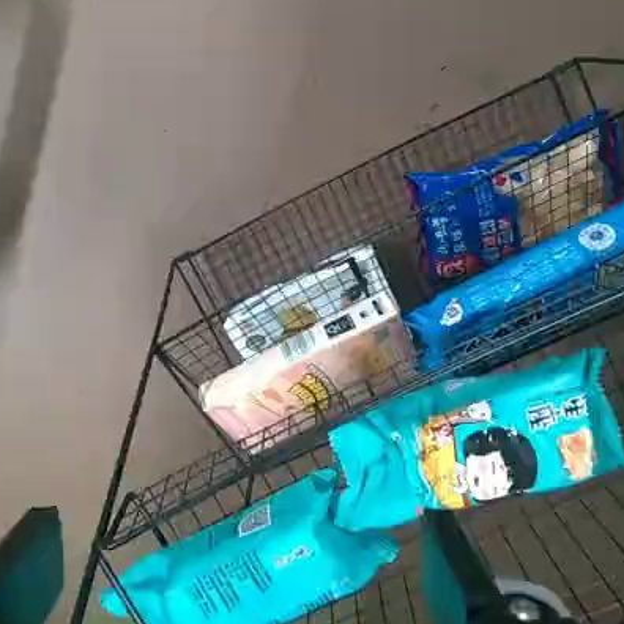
The fingertips would come level with the boxed snack @ (303, 345) after a forward move of 27.6 cm.
The horizontal offset in the image from the tool tip to the boxed snack @ (303, 345) is 2.4 cm to the right.
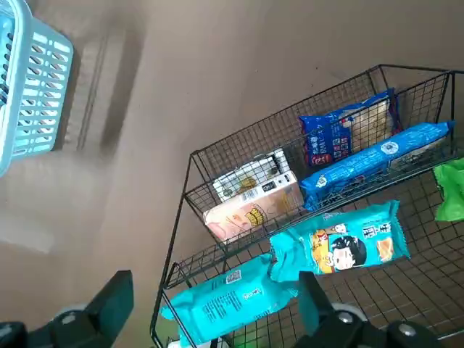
The fingertips would come level with the pale box @ (254, 200) after a forward move of 26.9 cm.
The horizontal offset in the image from the tool tip to the teal bag @ (225, 297) is 0.1 cm to the right.
